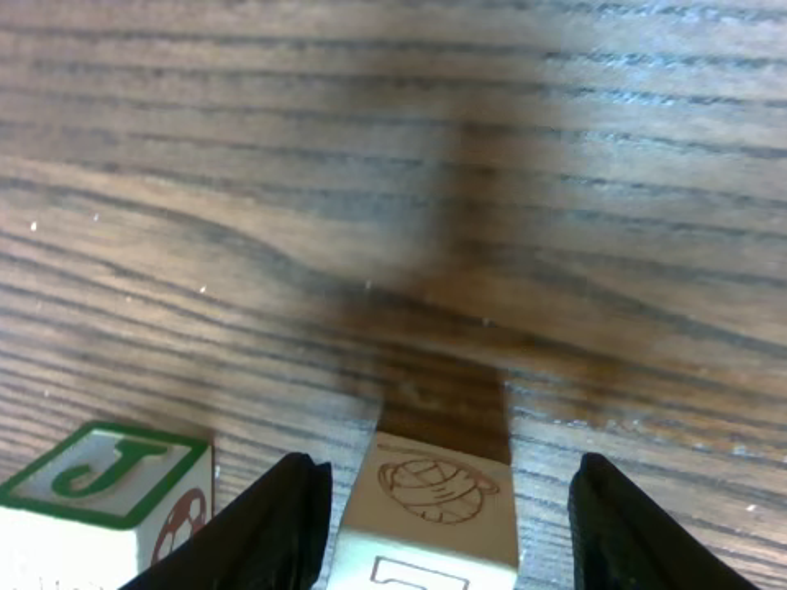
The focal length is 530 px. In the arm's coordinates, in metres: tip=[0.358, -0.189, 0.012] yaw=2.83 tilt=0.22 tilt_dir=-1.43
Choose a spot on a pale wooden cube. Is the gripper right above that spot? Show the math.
Pale wooden cube: pixel (99, 508)
Where the gripper would land: (426, 484)
Gap right in the picture: about -0.059 m
Gap up in the picture: about -0.006 m
Picture right, in the arm's axes = (cos(yaw), sin(yaw)) = (cos(2.83), sin(2.83)) = (-0.952, 0.307)
Picture up, in the arm's axes = (-sin(yaw), cos(yaw)) = (-0.307, -0.952)
Move = gap right * picture right + gap up * picture up = -0.059 * (-0.952, 0.307) + (-0.006) * (-0.307, -0.952) = (0.058, -0.012) m
New position = tip + move = (0.358, -0.189) + (0.058, -0.012) = (0.416, -0.201) m
Distance to move = sqrt(0.058^2 + (-0.012)^2) = 0.059 m
Lined up (within 0.02 m)? 0.059 >= 0.02, so no
